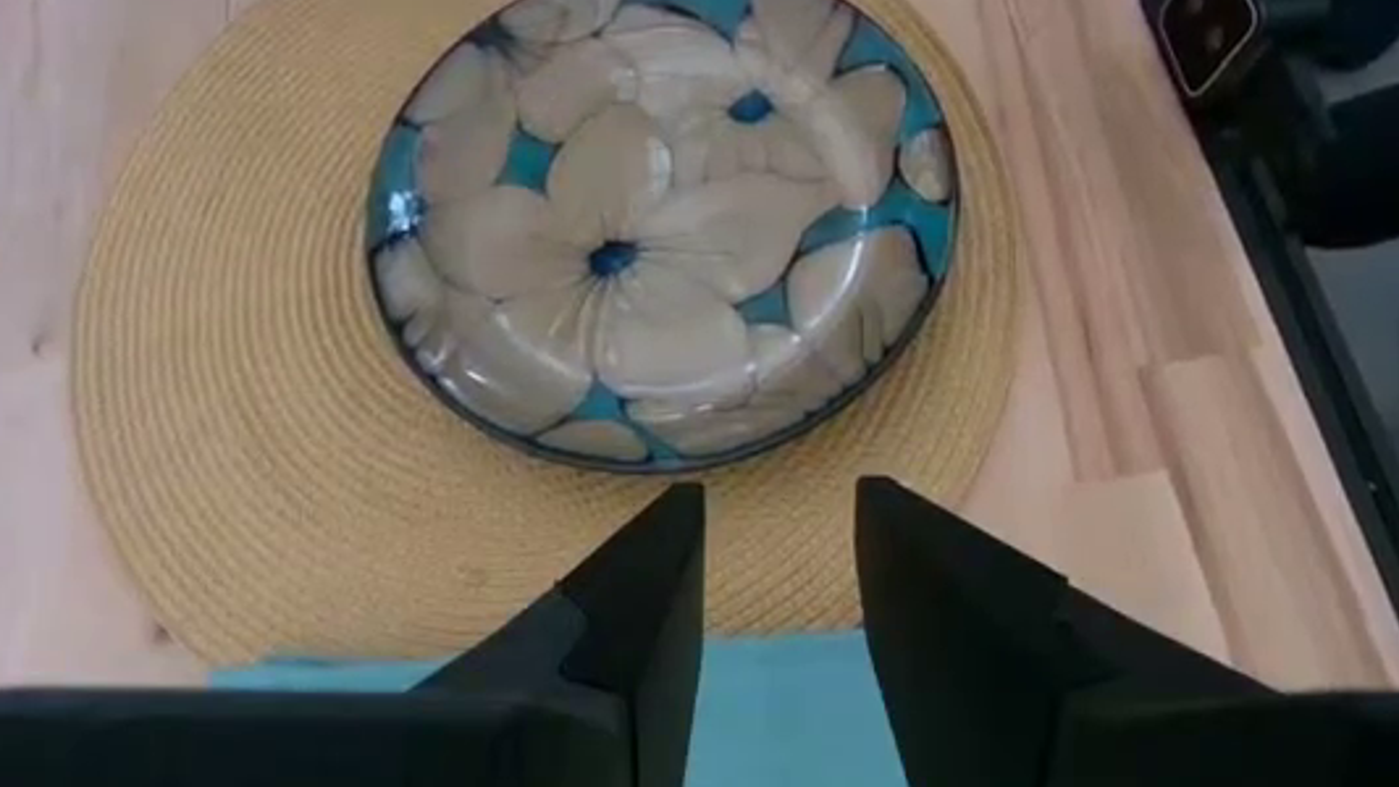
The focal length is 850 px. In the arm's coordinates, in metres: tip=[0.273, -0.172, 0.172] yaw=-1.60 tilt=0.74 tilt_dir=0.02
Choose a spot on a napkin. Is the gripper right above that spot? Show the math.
Napkin: pixel (762, 722)
Where the gripper would land: (764, 643)
Offset right in the image ≈ -0.001 m
Offset up in the image ≈ -0.022 m
Image right, in the arm's axes = (cos(yaw), sin(yaw)) = (cos(-1.60), sin(-1.60)) = (-0.029, -1.000)
Image up, in the arm's axes = (-sin(yaw), cos(yaw)) = (1.000, -0.029)
Move = offset right × image right + offset up × image up = -0.001 × (-0.029, -1.000) + (-0.022) × (1.000, -0.029) = (-0.022, 0.002) m
Goal = tip + move = (0.273, -0.172) + (-0.022, 0.002) = (0.251, -0.170) m
Distance to move = √((-0.022)² + 0.002²) = 0.022 m
Lined up (within 0.02 m)? 0.022 ≥ 0.02, so no
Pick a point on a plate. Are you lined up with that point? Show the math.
Plate: pixel (657, 198)
Where the gripper would land: (764, 643)
Offset right in the image ≈ -0.036 m
Offset up in the image ≈ 0.163 m
Image right, in the arm's axes = (cos(yaw), sin(yaw)) = (cos(-1.60), sin(-1.60)) = (-0.029, -1.000)
Image up, in the arm's axes = (-sin(yaw), cos(yaw)) = (1.000, -0.029)
Move = offset right × image right + offset up × image up = -0.036 × (-0.029, -1.000) + 0.163 × (1.000, -0.029) = (0.164, 0.031) m
Goal = tip + move = (0.273, -0.172) + (0.164, 0.031) = (0.437, -0.141) m
Distance to move = √(0.164² + 0.031²) = 0.167 m
Lined up (within 0.02 m)? 0.167 ≥ 0.02, so no
